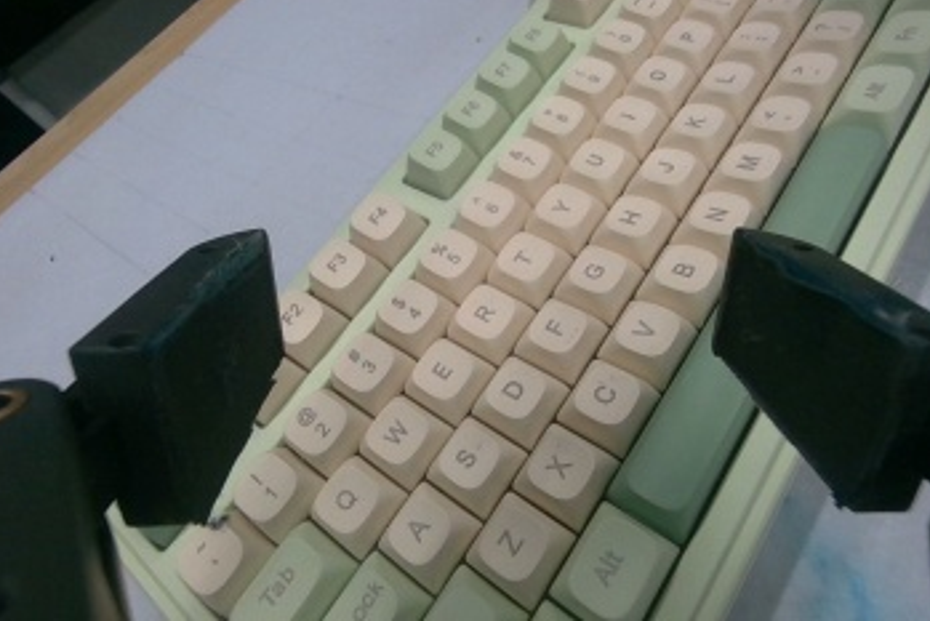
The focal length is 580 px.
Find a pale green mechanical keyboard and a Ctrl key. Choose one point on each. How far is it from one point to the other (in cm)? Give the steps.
Pale green mechanical keyboard: pixel (512, 462), depth ≈ 13.2 cm
Ctrl key: pixel (619, 561), depth ≈ 11.3 cm
Gap across the image ≈ 2.4 cm
Depth gap = 13.2 - 11.3 = 1.9 cm
Straight-line distance = √(gap across the image² + depth gap²) = √(2.4² + 1.9²) = 3.1 cm
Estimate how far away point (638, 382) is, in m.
0.129
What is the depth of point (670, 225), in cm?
15.3
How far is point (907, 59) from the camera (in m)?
0.157
